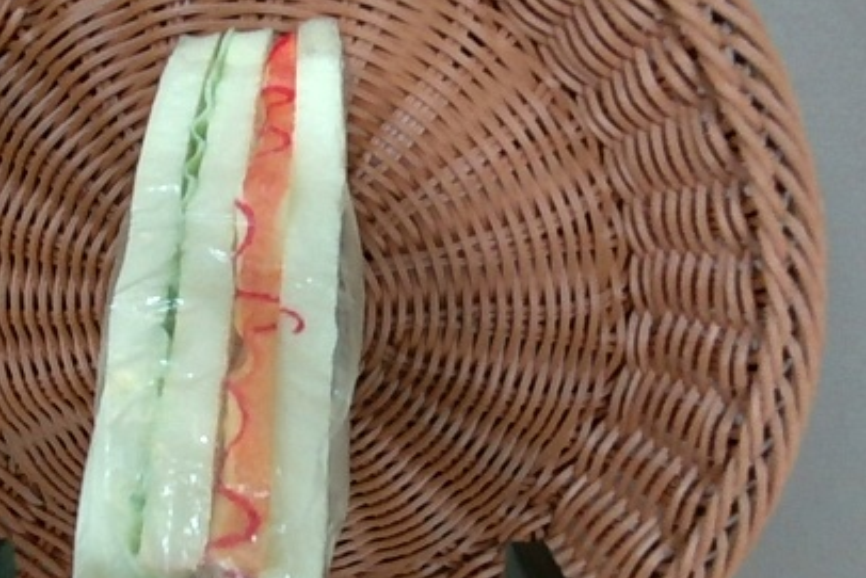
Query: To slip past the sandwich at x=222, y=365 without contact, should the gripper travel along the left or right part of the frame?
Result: right
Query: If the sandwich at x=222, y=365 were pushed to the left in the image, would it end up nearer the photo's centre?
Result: no
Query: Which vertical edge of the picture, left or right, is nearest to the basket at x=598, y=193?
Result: right
